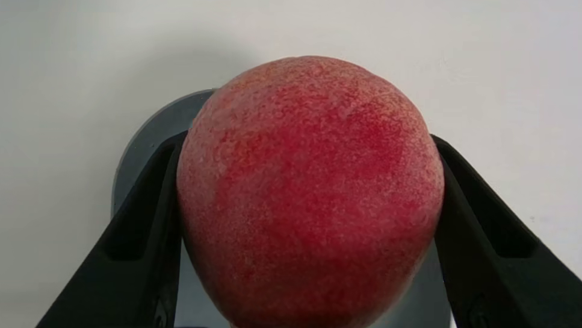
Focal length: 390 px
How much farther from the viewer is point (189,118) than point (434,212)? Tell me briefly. I'd say 7.0 centimeters.
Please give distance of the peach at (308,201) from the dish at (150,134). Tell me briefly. Approximately 10.0 centimeters.
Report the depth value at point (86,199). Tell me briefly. Point (86,199) sits about 17.1 centimeters away.
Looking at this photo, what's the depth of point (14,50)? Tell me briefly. 17.1 centimeters or so.
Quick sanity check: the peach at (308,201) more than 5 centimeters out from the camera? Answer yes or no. yes
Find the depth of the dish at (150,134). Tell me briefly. About 15.4 centimeters.
